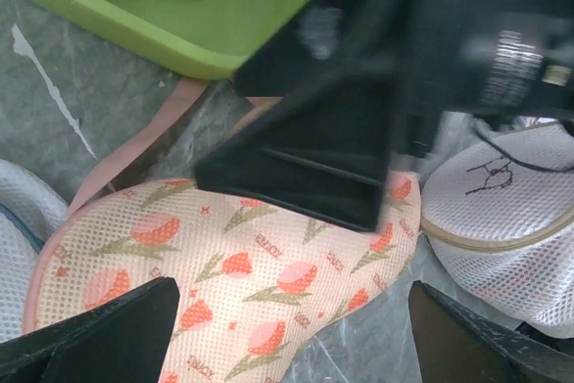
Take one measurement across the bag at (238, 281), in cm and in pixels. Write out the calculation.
Physical span ≈ 15.9 cm
Edges: (145, 183), (301, 347)
Span in the image = √((301 − 145)² + (347 − 183)²) = 226 px
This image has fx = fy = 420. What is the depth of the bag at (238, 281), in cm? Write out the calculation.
Depth = focal length × physical span / span in the image = 420 × 15.9 / 226 = 29.5 cm
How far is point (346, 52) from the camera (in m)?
0.13
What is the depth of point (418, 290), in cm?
13.7
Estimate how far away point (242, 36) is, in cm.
34.7
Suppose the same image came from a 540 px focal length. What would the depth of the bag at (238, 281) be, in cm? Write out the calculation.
Depth = focal length × physical span / span in the image = 540 × 15.9 / 226 = 38.0 cm
